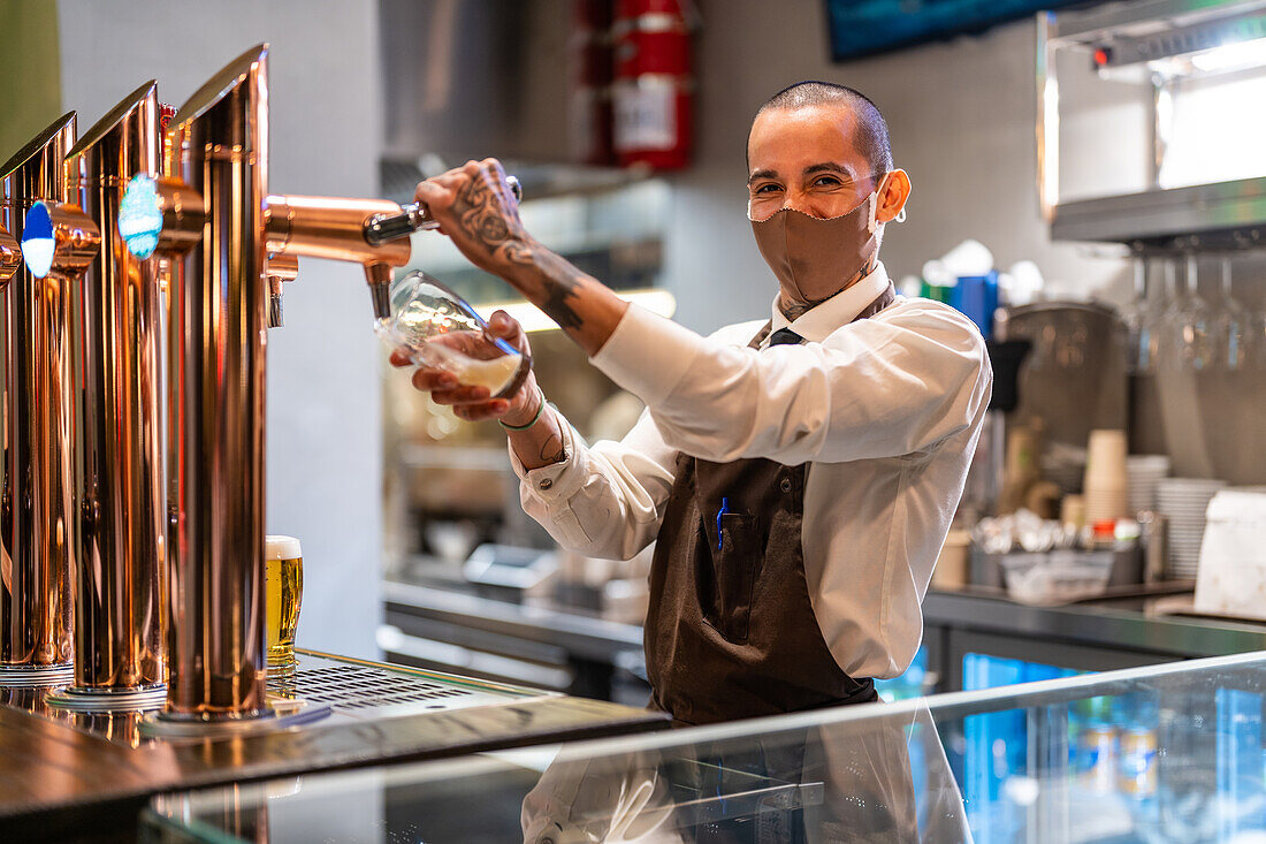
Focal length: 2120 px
Input: Which is the more distant of the face mask at (818, 248) and the beer drip tray at (384, 690)?
Output: the face mask
Input: Report the depth value at the copper beer tap tower at (230, 374). (in feet) Round it.
Output: 6 feet
Input: Estimate how far from the lens the beer glass at (450, 336) is. (in feet) Round it.
Output: 6 feet
Input: What's the z-distance of the point at (893, 638) from the camera, in feet? Round it.
Output: 7 feet
Input: Which is the more distant of the point at (604, 344) and the point at (866, 617)?
Output: the point at (866, 617)
Input: How far away from the viewer does the point at (283, 595) sit, in feet? Round it.
Output: 7 feet
Input: Distance between the beer glass at (450, 336) and the beer drip tray at (384, 690) please
(in feet) Round it.
Output: 1 foot
